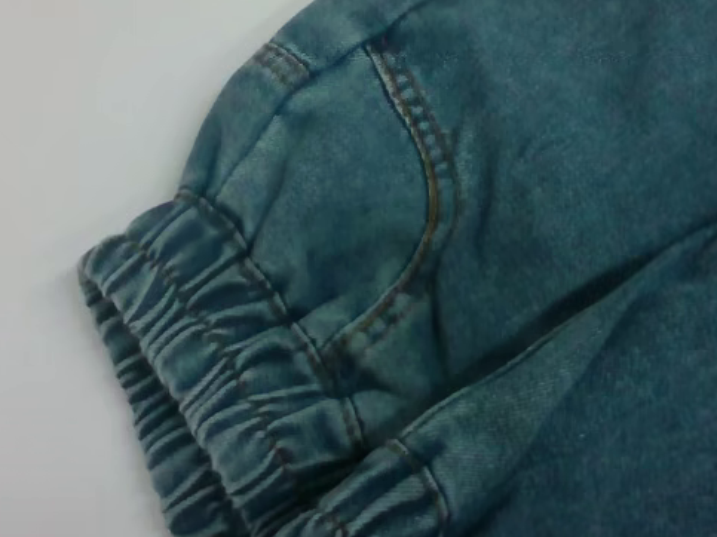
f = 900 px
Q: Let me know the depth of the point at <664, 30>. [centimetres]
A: 29.6 centimetres
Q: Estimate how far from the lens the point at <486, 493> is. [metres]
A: 0.236 metres
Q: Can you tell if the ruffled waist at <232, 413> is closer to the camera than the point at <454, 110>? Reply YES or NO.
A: YES
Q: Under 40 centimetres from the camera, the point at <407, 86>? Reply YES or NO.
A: YES
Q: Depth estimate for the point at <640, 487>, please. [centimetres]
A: 24.0 centimetres
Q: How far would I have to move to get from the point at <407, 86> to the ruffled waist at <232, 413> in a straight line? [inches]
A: 4.6 inches
